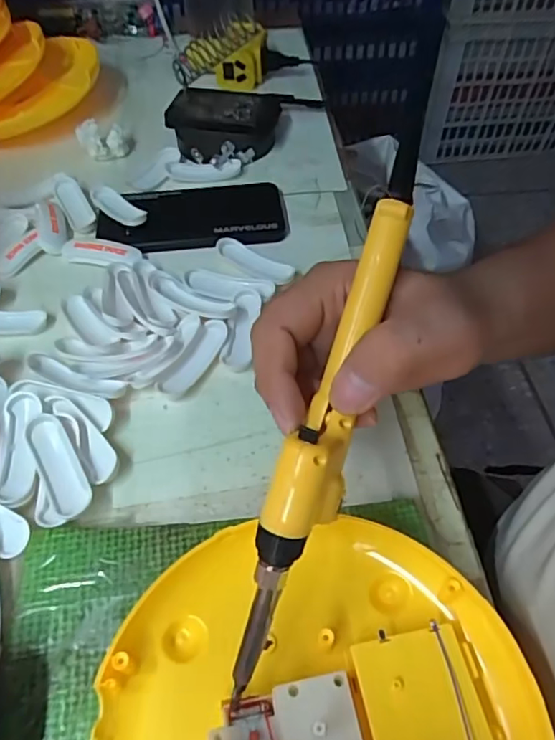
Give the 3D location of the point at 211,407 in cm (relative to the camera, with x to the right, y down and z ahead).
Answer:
(-4.5, 2.5, 37.4)

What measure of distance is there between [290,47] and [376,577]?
71.7 cm

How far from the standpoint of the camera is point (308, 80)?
2.146 feet

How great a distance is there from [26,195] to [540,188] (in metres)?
1.617

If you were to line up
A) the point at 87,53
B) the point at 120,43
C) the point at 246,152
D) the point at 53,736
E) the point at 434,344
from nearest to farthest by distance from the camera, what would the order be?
the point at 434,344 → the point at 53,736 → the point at 246,152 → the point at 87,53 → the point at 120,43

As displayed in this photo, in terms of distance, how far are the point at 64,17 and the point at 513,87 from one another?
1263 millimetres

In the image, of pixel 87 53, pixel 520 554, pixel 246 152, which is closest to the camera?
pixel 520 554

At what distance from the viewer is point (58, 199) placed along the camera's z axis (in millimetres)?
508

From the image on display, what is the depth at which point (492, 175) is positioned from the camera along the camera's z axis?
169.5 centimetres

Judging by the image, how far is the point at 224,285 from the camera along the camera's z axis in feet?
1.427

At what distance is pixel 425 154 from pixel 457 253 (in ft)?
2.994

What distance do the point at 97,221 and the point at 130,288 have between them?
10.2 cm

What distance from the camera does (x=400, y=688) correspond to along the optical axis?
23.5 centimetres

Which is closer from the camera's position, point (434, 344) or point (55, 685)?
point (434, 344)

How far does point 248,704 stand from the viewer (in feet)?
0.758

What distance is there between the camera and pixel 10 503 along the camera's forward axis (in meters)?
0.319

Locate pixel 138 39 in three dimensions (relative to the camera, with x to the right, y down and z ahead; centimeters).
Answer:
(-17.8, -42.2, 71.1)

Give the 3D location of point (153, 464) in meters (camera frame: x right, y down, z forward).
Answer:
(-0.078, 0.059, 0.349)

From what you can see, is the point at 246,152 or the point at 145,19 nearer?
the point at 246,152

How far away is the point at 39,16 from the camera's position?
73.8 centimetres

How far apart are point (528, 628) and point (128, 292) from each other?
336mm

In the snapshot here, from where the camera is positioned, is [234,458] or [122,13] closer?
[234,458]

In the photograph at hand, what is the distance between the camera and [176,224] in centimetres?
47.0
